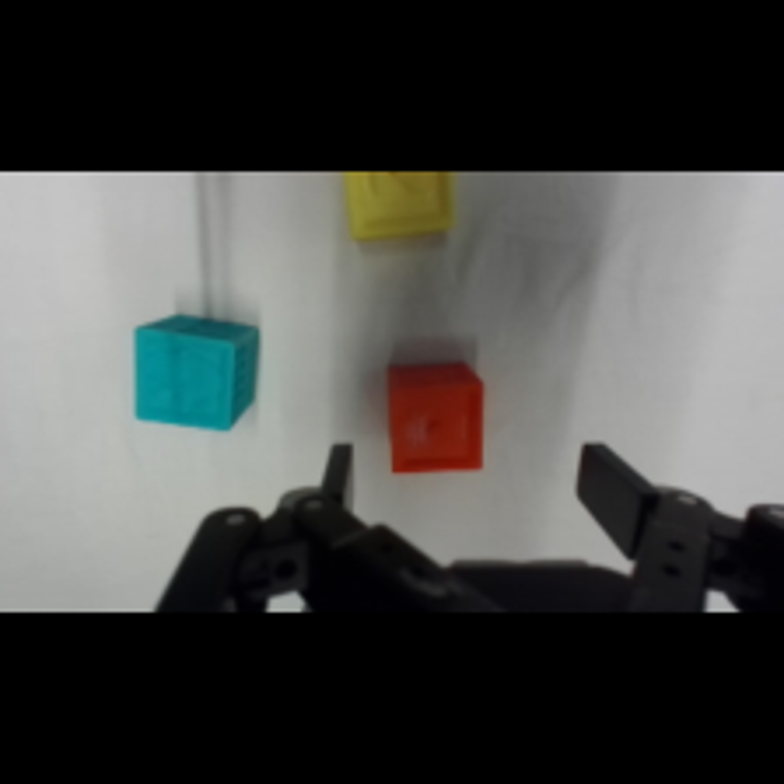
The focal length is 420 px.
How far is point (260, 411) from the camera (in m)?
0.302
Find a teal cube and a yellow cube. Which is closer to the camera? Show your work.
Teal cube: at (194, 372), depth ≈ 24.3 cm
Yellow cube: at (397, 204), depth ≈ 21.7 cm
Compare the depths: 21.7 < 24.3
Closer to the camera: yellow cube
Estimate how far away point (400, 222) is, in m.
0.219
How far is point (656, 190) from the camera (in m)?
0.263
